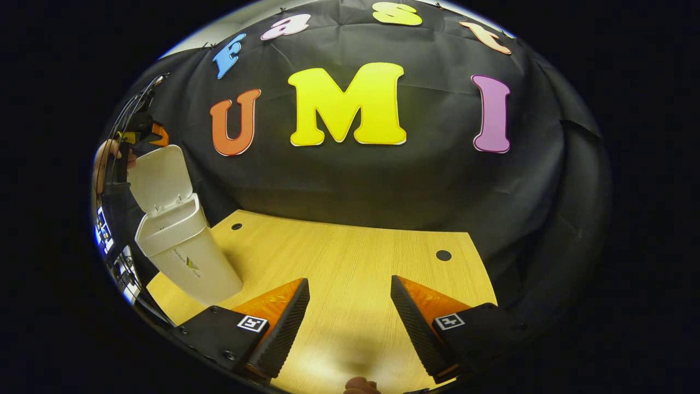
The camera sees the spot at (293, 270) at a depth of 47 centimetres.
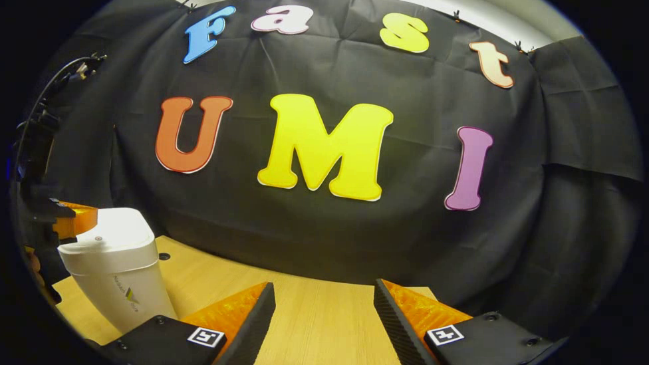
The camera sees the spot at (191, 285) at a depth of 47 centimetres.
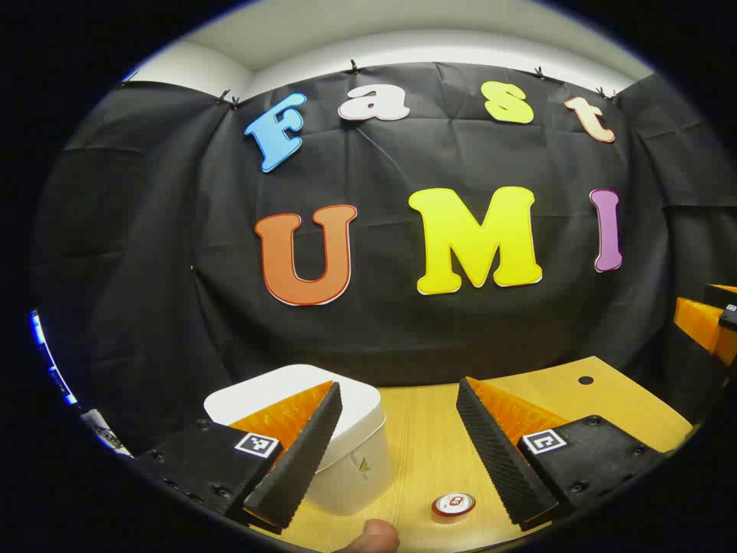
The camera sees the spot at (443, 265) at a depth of 58 centimetres.
